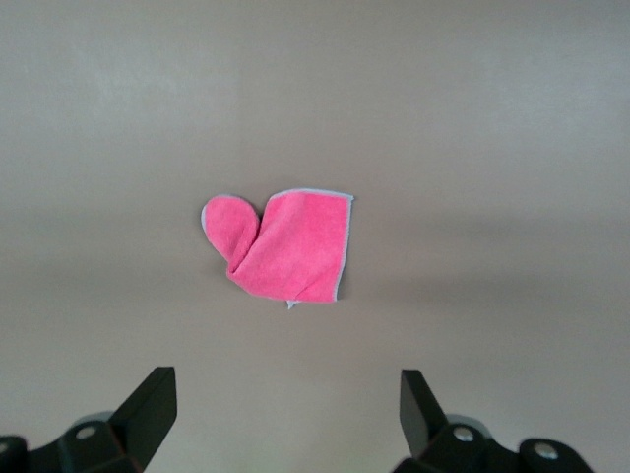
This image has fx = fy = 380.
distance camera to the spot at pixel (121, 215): 503mm
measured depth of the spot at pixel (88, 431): 104mm
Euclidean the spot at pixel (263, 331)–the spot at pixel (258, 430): 170mm
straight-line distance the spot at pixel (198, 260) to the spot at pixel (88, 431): 427mm
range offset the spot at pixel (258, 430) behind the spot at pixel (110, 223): 80mm
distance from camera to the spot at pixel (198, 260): 518mm
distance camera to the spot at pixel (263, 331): 543mm
